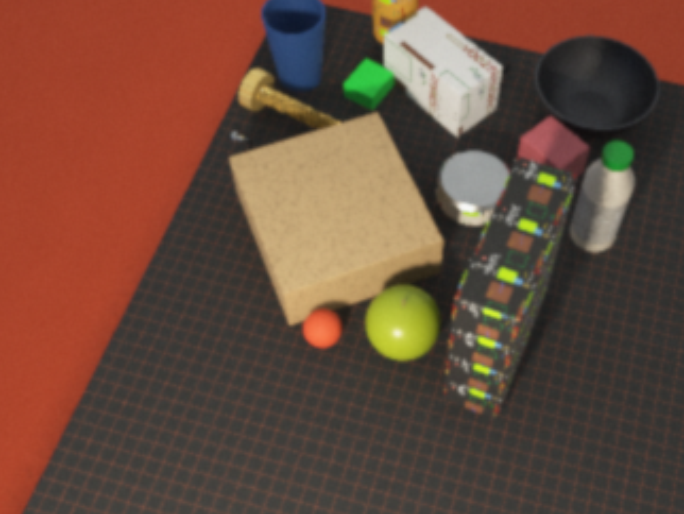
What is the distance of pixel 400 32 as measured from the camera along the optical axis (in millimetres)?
1154

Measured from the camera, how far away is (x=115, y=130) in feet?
7.725

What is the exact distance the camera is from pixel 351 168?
1.059m

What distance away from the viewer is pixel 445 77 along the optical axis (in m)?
1.114

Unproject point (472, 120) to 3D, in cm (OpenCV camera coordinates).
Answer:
(15.7, -16.5, 116.1)

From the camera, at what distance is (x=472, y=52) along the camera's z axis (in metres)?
1.134

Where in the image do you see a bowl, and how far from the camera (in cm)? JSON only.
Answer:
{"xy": [595, 86], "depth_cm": 119.0}

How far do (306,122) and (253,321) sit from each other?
26.1 cm

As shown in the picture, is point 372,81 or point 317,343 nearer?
point 317,343

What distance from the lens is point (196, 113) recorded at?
2.374 m

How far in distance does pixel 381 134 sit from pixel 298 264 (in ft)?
0.621

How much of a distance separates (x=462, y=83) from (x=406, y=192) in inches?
6.35

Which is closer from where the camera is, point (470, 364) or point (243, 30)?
point (470, 364)

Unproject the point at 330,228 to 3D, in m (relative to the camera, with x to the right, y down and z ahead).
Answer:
(-0.012, -0.030, 1.019)

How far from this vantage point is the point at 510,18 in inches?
98.71

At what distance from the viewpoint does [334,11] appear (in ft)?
4.205

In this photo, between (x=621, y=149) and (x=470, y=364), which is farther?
(x=621, y=149)

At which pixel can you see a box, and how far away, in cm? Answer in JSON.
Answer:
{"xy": [442, 71], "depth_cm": 112.0}

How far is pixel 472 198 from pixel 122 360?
1.356 feet
